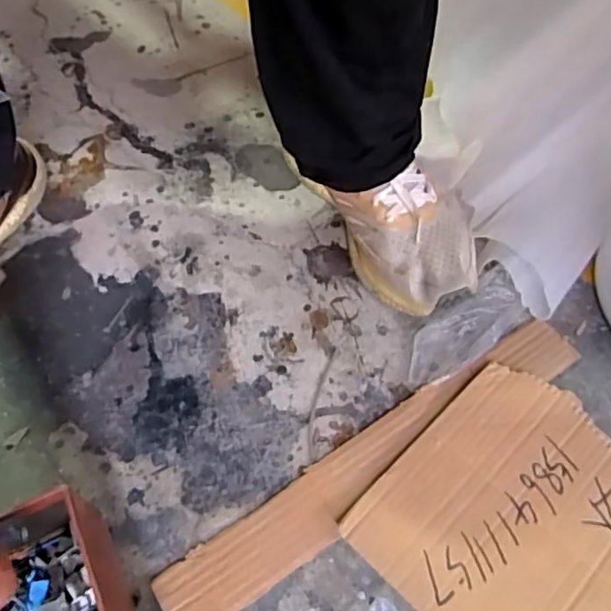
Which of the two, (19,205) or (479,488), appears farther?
(19,205)

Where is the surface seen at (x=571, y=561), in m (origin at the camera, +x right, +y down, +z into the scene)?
(0.195, 0.188, 0.421)

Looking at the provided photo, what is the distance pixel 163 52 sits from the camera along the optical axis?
834 millimetres

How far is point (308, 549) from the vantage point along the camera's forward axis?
435 mm

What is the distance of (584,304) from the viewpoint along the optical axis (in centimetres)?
55.8

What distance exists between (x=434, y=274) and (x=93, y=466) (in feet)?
1.10

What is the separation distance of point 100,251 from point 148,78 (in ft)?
0.97

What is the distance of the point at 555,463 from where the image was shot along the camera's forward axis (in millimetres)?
458

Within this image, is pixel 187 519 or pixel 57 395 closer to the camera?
pixel 187 519

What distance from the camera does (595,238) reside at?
558 mm

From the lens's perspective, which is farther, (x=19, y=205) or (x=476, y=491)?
(x=19, y=205)

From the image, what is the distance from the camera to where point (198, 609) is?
0.42 m

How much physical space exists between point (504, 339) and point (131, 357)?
1.119ft

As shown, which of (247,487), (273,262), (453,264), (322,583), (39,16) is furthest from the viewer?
(39,16)

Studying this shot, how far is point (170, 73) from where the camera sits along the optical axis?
2.654 feet

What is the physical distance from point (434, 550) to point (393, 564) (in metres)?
0.03

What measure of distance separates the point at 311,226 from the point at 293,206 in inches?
1.40

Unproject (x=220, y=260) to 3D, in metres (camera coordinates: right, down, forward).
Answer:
(-0.086, -0.045, 0.615)

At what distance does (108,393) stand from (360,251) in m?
0.27

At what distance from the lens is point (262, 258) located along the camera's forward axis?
61.4 centimetres

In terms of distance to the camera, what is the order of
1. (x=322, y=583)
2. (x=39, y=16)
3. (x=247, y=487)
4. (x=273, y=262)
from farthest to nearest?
(x=39, y=16)
(x=273, y=262)
(x=247, y=487)
(x=322, y=583)

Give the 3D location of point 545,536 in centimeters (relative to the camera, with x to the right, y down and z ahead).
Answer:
(18.0, 17.2, 43.1)

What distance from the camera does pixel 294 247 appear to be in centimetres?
61.8
